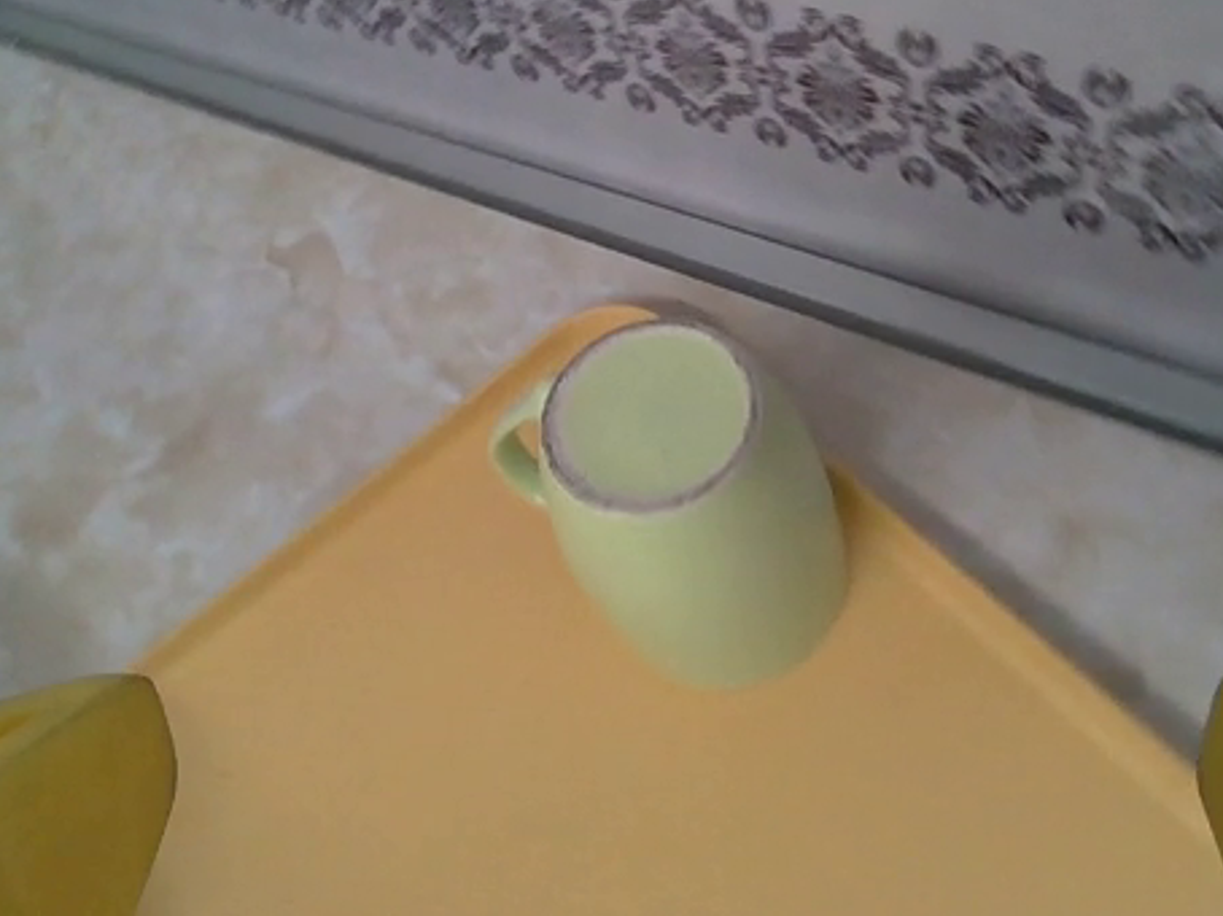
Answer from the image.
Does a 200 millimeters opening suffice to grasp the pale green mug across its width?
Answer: yes
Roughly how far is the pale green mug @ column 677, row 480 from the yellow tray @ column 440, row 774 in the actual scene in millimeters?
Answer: 146 millimeters
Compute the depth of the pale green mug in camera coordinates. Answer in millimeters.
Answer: 256 millimeters
